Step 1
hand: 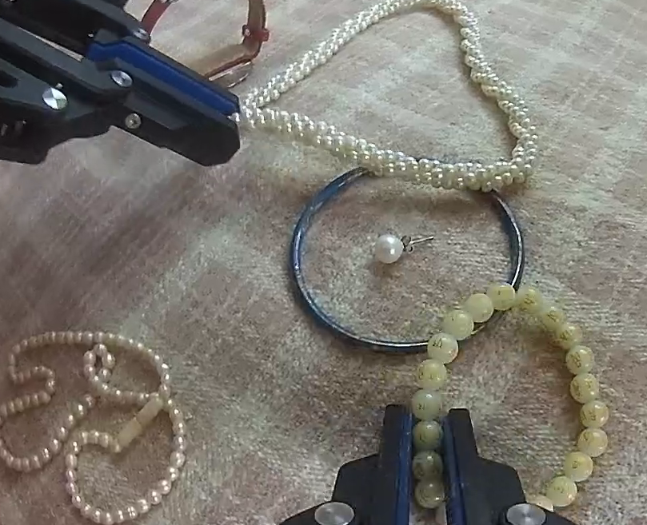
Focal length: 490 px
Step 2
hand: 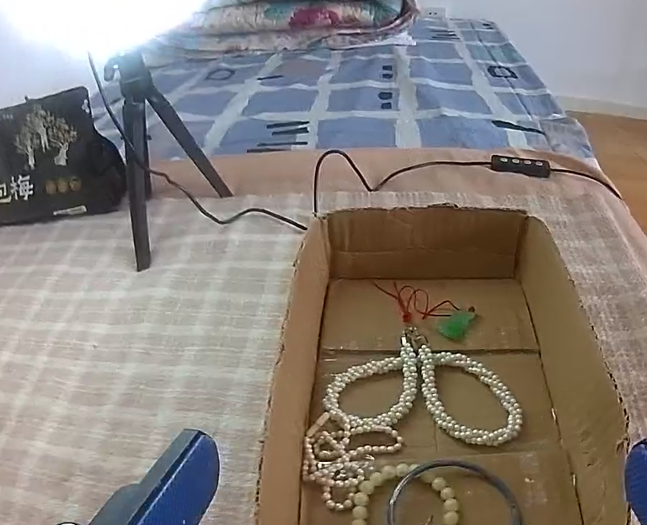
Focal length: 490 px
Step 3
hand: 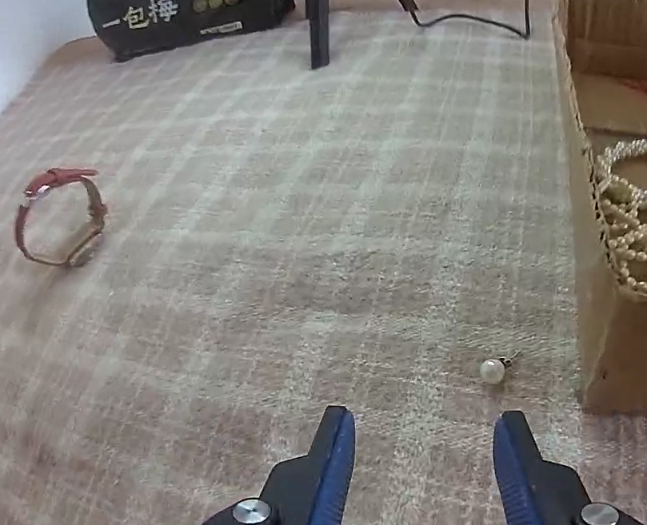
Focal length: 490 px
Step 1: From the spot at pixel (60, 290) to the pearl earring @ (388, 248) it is 4.8 inches.
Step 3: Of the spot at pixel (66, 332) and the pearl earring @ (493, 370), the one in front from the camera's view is the pearl earring @ (493, 370).
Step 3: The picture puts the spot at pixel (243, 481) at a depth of 6.3 inches.
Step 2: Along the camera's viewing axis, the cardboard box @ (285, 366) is 10.7 inches out.
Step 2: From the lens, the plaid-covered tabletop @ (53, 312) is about 16.3 inches away.
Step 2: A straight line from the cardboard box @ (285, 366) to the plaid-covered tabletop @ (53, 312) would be 10.9 inches long.
